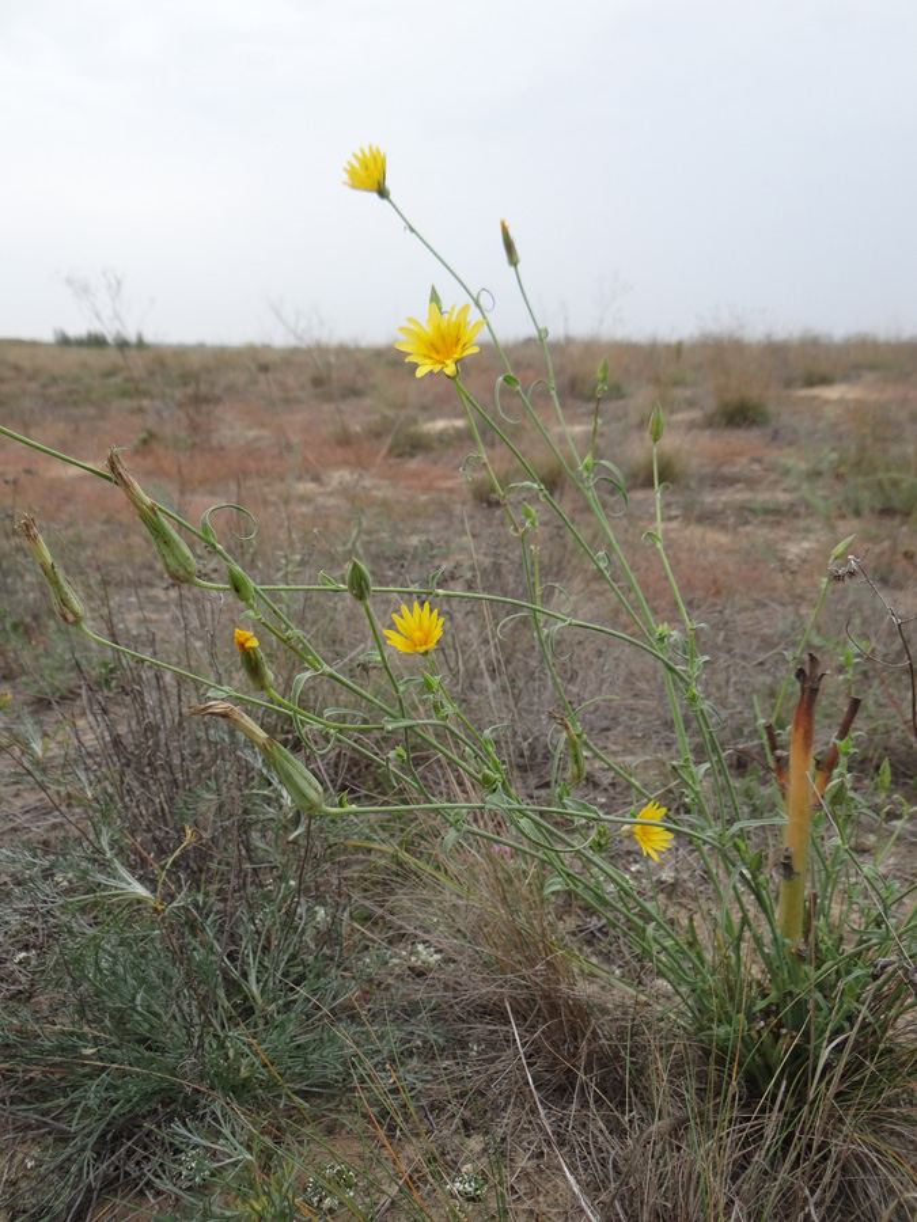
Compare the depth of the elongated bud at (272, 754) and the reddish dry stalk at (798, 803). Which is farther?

The reddish dry stalk

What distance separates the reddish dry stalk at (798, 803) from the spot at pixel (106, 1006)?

276 millimetres

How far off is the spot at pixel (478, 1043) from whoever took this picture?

373 millimetres

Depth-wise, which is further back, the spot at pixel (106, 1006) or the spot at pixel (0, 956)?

The spot at pixel (0, 956)

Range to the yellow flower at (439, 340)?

309 millimetres

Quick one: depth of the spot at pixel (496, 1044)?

374 millimetres

